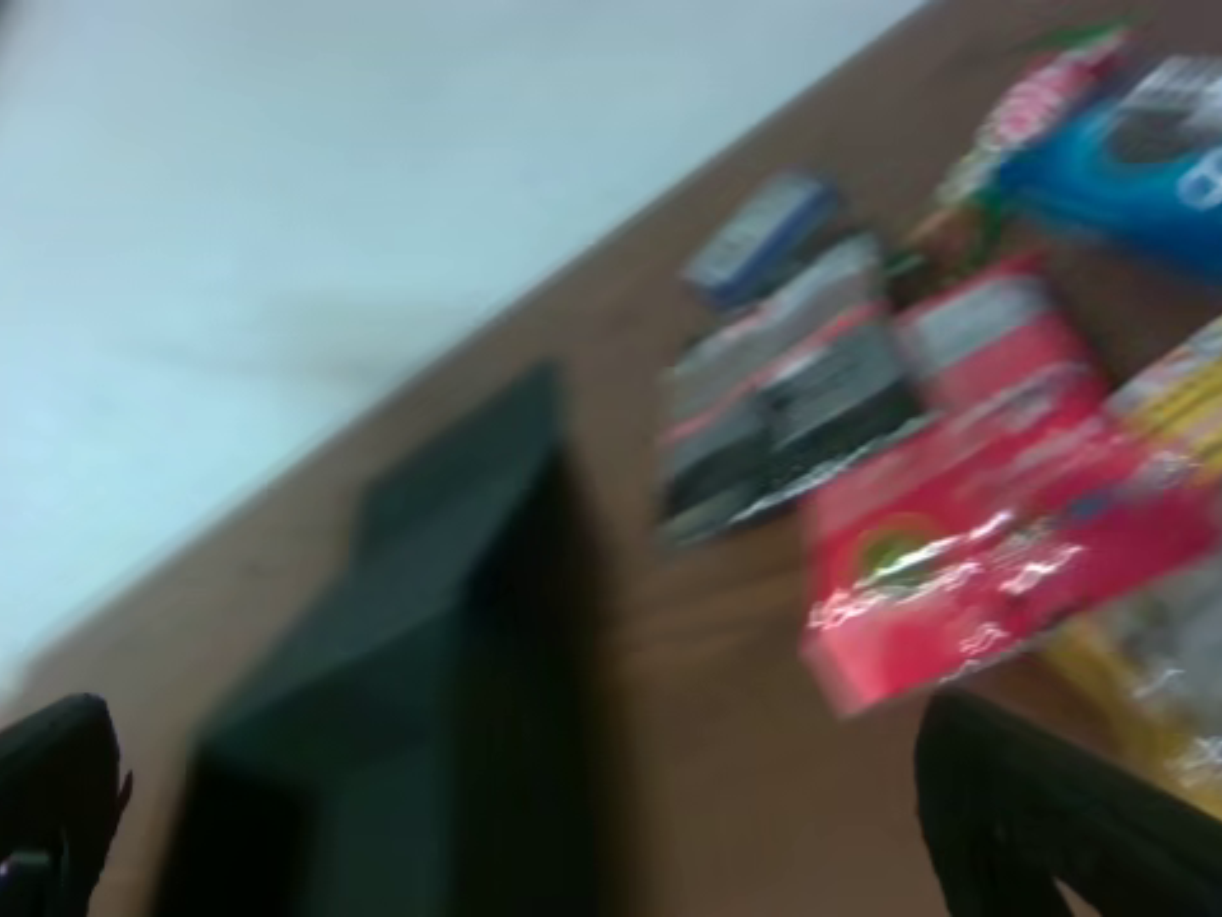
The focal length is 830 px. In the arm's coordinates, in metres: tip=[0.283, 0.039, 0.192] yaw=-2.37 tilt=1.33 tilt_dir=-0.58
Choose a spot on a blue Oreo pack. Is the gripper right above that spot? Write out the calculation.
Blue Oreo pack: at (1200, 194)
Where the gripper would land: below the image
Gap right in the image ≈ 0.140 m
Gap up in the image ≈ 0.186 m
Image right, in the arm's axes = (cos(yaw), sin(yaw)) = (cos(-2.37), sin(-2.37)) = (-0.717, -0.697)
Image up, in the arm's axes = (-sin(yaw), cos(yaw)) = (0.697, -0.717)
Move = gap right * image right + gap up * image up = 0.140 * (-0.717, -0.697) + 0.186 * (0.697, -0.717) = (0.029, -0.231) m
Target = tip + move = (0.283, 0.039) + (0.029, -0.231) = (0.312, -0.192) m
Distance to move = sqrt(0.029^2 + (-0.231)^2) = 0.233 m
Lined up (within 0.02 m)? 0.233 >= 0.02, so no
